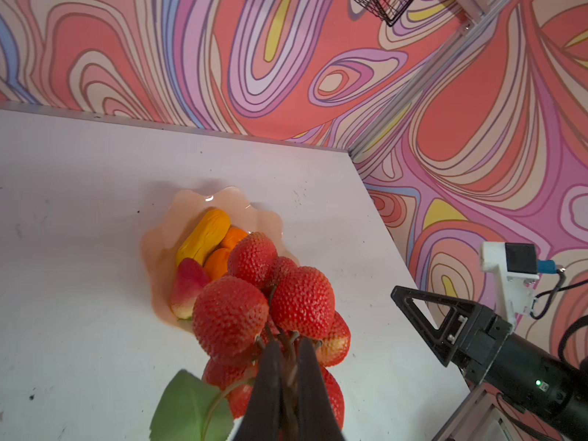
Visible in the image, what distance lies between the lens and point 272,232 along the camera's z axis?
478 mm

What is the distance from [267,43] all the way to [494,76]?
538 millimetres

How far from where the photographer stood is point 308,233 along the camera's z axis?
59.7 centimetres

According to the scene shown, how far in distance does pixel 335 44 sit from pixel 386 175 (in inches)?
16.81

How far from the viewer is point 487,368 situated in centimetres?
25.1

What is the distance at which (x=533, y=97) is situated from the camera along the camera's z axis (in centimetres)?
55.6

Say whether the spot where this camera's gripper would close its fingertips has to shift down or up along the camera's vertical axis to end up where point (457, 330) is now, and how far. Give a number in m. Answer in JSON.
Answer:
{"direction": "down", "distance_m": 0.055}

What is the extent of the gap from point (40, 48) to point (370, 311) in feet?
2.487

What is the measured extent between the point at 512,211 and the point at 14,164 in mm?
954

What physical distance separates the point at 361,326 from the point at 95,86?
2.256 feet

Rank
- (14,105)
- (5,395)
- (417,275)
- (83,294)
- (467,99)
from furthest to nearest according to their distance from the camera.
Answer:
1. (417,275)
2. (467,99)
3. (14,105)
4. (83,294)
5. (5,395)

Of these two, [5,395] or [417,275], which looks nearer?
[5,395]

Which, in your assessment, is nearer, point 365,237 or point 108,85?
point 108,85

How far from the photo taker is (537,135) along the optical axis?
1.821 ft

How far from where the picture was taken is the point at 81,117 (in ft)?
1.440

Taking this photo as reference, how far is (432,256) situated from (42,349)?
84.2 centimetres

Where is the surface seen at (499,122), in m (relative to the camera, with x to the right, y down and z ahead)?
(0.480, -0.215, 0.605)

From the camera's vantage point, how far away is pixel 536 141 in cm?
55.7

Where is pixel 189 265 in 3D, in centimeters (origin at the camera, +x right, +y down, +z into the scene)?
(-14.6, 5.9, 33.4)

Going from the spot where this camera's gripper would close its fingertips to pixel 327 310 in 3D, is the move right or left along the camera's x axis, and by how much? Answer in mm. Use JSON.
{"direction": "right", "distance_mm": 20}

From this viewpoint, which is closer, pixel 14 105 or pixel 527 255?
pixel 527 255

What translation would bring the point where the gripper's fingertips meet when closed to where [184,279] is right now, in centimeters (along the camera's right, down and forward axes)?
(-13.9, 2.3, 22.5)

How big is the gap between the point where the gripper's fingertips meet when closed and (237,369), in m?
0.017

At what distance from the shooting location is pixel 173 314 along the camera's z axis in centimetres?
31.6

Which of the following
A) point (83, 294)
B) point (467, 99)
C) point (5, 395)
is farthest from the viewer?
point (467, 99)

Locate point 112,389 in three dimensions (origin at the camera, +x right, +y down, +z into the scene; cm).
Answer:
(-22.4, 19.4, 29.2)

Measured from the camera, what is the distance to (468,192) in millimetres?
665
